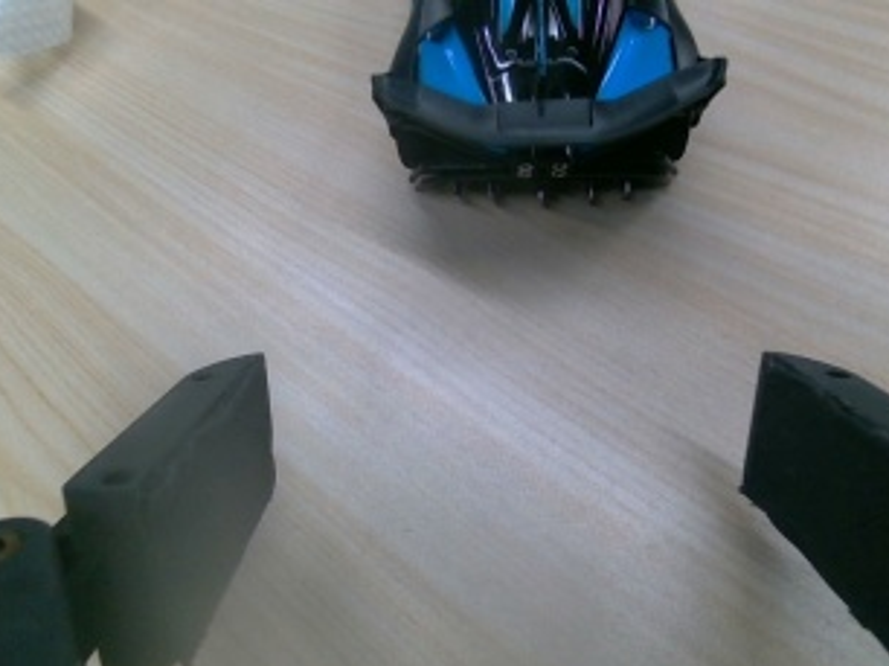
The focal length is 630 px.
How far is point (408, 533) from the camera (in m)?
0.114
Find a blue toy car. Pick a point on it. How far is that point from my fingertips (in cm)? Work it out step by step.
Where the fingertips would meet: at (505, 384), depth ≈ 11.2 cm
Blue toy car: at (544, 94), depth ≈ 12.9 cm
Forward = object depth - fingertip depth = 12.9 - 11.2 = 1.7 cm
Right of the fingertips ≈ 0.9 cm
Down from the fingertips ≈ -5.8 cm
Total distance = sqrt(forward^2 + right^2 + down^2) = sqrt(1.7^2 + 0.9^2 + (-5.8)^2) = 6.1 cm
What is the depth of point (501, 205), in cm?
15.0
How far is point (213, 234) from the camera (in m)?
0.155
